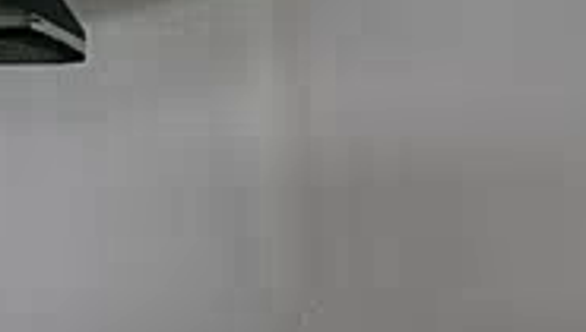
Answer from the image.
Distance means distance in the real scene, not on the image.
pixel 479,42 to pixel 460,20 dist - 1.4 centimeters
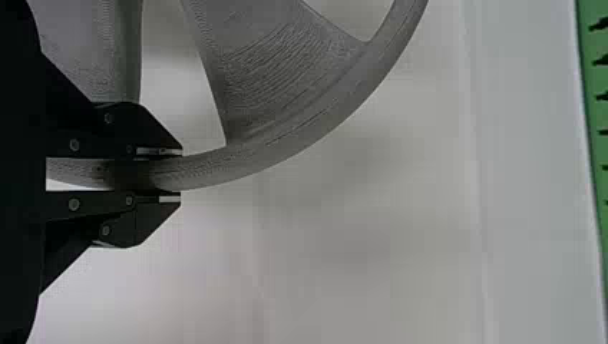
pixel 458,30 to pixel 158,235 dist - 43.4 centimeters
